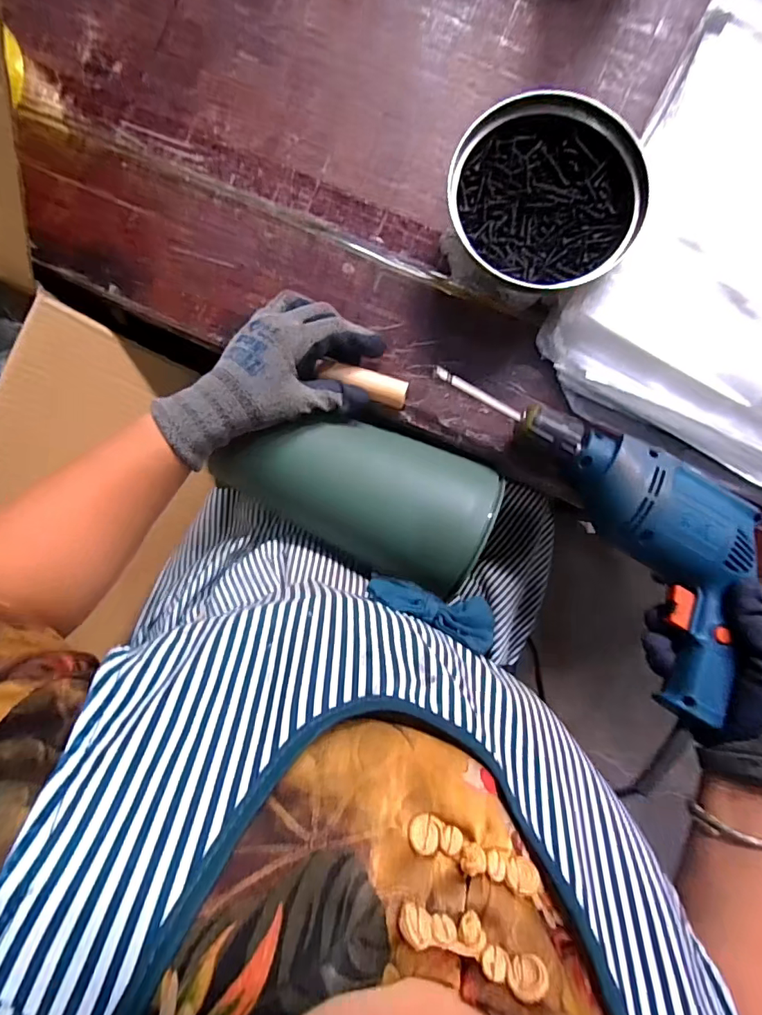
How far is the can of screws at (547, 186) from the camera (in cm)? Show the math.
Edge pixels: (529, 91), (527, 307)
Actual size ≈ 18.0 cm
Apparent size = √((529 - 527)² + (307 - 91)²) = 216 px
Focal length ≈ 480 px
Depth = focal length · actual size / apparent size = 480 · 18.0 / 216 = 40.0 cm
